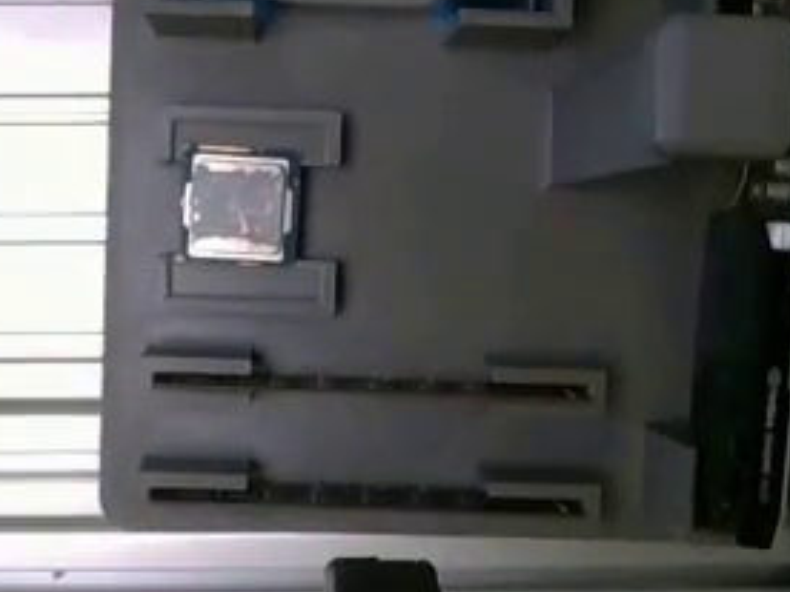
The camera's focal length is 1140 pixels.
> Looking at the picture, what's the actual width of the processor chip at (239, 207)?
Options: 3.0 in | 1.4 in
1.4 in
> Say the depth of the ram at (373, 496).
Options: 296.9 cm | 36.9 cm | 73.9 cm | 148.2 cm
36.9 cm
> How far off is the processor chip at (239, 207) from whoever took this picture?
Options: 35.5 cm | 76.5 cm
35.5 cm
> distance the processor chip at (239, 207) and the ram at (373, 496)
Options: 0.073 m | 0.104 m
0.104 m
